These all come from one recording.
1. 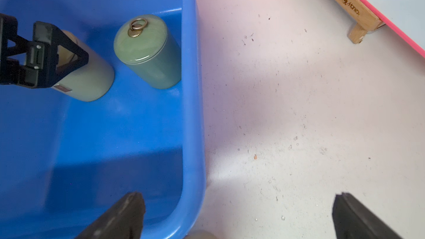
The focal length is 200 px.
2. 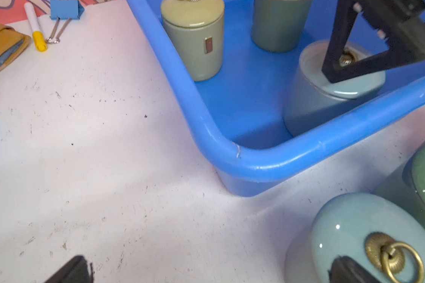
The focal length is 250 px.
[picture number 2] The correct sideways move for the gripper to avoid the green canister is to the left.
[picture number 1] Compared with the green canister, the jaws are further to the right in the image.
